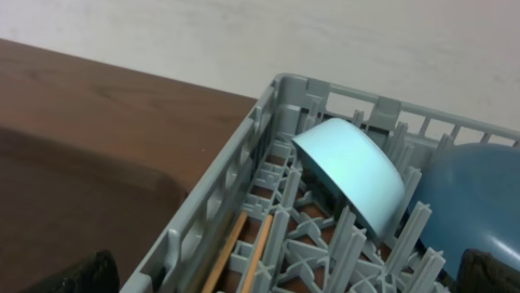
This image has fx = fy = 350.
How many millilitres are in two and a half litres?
2,500 millilitres
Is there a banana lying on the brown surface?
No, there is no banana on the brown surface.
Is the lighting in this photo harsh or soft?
The lighting is soft and fairly dim.
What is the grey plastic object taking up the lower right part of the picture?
A dish rack
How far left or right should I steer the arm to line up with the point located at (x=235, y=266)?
Left by 3.8 cm.
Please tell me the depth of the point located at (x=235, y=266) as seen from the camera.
29.2 cm.
